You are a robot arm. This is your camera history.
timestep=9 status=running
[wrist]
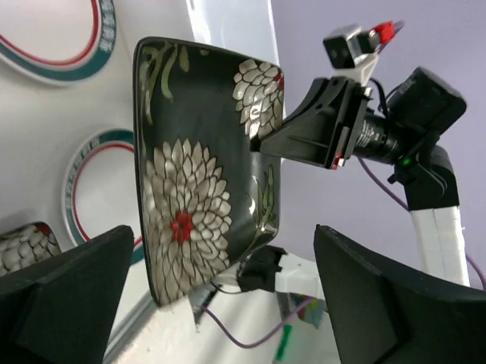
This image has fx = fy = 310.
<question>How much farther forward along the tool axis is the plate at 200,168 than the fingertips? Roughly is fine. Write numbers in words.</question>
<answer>Four inches.</answer>
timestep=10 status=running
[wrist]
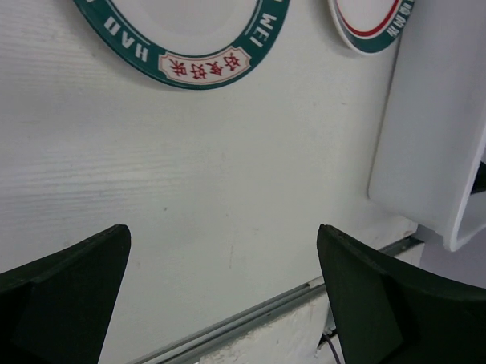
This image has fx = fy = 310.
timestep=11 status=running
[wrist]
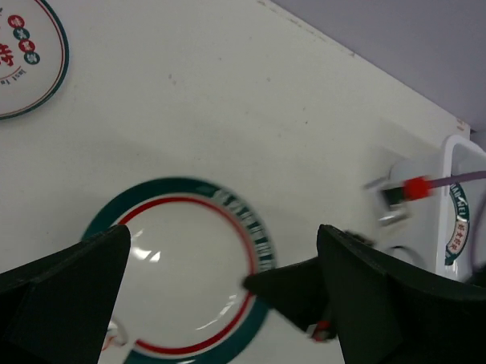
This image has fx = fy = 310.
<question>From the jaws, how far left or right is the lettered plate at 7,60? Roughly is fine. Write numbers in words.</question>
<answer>Eleven inches left.</answer>
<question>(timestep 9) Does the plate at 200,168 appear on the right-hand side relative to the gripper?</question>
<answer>No.</answer>
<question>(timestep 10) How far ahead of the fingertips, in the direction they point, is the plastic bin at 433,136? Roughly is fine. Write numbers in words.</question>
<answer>Ten inches.</answer>
